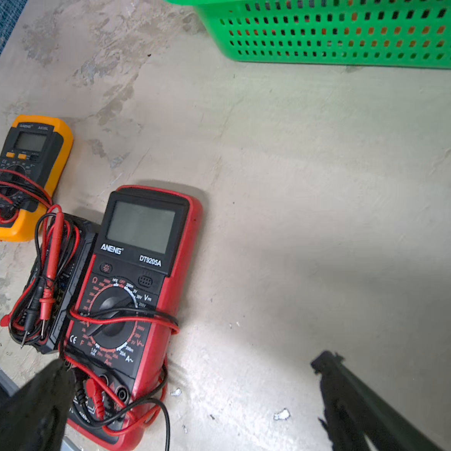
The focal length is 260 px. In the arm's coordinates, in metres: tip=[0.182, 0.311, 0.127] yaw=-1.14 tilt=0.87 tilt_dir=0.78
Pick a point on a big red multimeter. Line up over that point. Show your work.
Big red multimeter: at (144, 287)
Spot straight below the gripper: (250, 351)
Error right in the image ≈ -0.074 m
Error up in the image ≈ 0.043 m
Image right, in the arm's axes = (cos(yaw), sin(yaw)) = (cos(-1.14), sin(-1.14)) = (0.418, -0.909)
Image up, in the arm's axes = (-sin(yaw), cos(yaw)) = (0.909, 0.418)
Move = error right × image right + error up × image up = -0.074 × (0.418, -0.909) + 0.043 × (0.909, 0.418) = (0.008, 0.085) m
New position = tip + move = (0.182, 0.311) + (0.008, 0.085) = (0.190, 0.396) m
Distance to move = √(0.008² + 0.085²) = 0.085 m
Already lined up (within 0.02 m)? 0.085 ≥ 0.02, so no
